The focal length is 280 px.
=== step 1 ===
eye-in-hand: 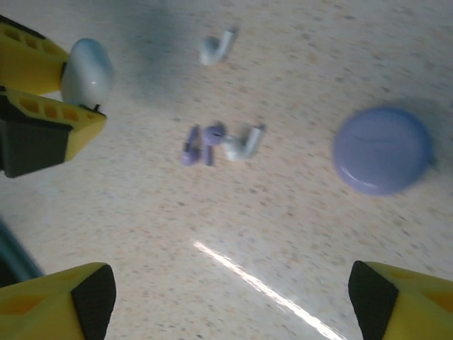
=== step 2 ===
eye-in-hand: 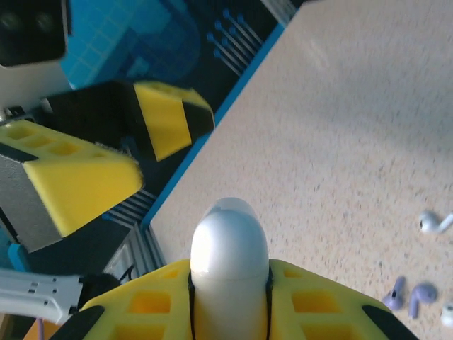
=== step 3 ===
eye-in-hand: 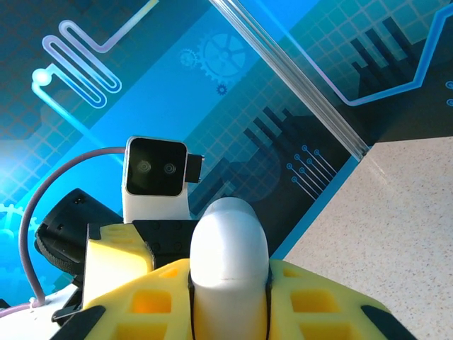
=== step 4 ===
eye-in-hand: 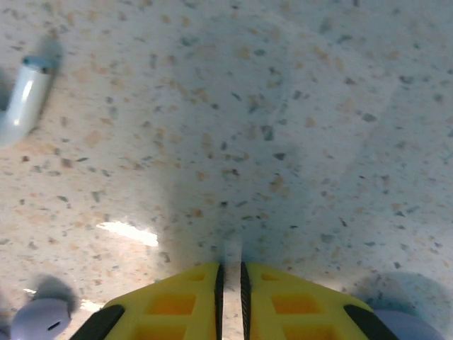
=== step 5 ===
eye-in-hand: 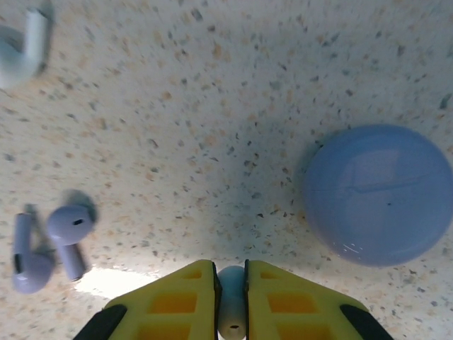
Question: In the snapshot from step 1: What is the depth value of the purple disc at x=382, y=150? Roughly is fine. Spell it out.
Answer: One hundred forty-five millimetres.

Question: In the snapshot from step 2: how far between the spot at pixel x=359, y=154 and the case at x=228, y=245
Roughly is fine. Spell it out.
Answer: Three hundred fifty-eight millimetres.

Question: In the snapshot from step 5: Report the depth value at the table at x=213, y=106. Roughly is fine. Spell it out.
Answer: One hundred eight millimetres.

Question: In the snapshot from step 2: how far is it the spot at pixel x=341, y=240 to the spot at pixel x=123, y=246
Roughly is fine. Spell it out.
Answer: Six hundred fifty-two millimetres.

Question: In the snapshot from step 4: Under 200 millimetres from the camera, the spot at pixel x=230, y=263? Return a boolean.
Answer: True

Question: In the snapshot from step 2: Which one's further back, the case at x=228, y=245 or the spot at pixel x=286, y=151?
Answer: The spot at pixel x=286, y=151.

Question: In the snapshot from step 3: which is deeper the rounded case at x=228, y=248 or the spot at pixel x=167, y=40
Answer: The spot at pixel x=167, y=40.

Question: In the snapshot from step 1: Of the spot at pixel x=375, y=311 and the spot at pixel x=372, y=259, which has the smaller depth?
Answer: The spot at pixel x=375, y=311.

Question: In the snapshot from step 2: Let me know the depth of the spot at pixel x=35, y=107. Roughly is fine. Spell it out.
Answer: One hundred sixty-one millimetres.

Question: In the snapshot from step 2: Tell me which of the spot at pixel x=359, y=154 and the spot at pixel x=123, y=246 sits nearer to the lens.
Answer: The spot at pixel x=359, y=154.

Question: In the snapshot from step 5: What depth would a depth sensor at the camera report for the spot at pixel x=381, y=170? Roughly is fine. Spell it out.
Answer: Eighty-seven millimetres.

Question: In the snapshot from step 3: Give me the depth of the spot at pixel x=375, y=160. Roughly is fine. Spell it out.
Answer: Seven hundred forty-six millimetres.

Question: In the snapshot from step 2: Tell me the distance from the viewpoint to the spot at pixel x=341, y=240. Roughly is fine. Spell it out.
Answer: Three hundred thirty-seven millimetres.

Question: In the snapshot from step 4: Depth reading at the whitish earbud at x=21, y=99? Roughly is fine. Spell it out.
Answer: Sixty-eight millimetres.

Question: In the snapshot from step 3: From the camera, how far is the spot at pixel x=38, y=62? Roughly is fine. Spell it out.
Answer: Six hundred sixty-six millimetres.

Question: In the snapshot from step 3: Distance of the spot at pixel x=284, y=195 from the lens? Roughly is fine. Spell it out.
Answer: Eight hundred thirty millimetres.

